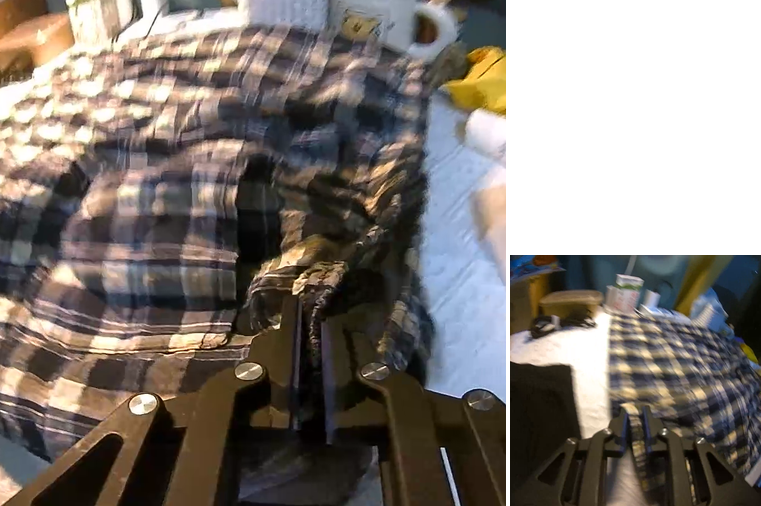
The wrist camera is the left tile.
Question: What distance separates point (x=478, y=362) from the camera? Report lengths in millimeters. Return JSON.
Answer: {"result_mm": 141}

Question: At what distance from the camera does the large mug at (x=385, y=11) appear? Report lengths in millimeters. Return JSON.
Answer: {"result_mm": 265}

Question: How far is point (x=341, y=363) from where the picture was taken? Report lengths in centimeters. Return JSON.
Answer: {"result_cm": 8.0}

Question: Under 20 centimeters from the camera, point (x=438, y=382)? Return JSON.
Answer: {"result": true}

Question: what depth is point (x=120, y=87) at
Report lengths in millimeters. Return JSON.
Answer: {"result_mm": 323}

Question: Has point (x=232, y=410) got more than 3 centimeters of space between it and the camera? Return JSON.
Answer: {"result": true}

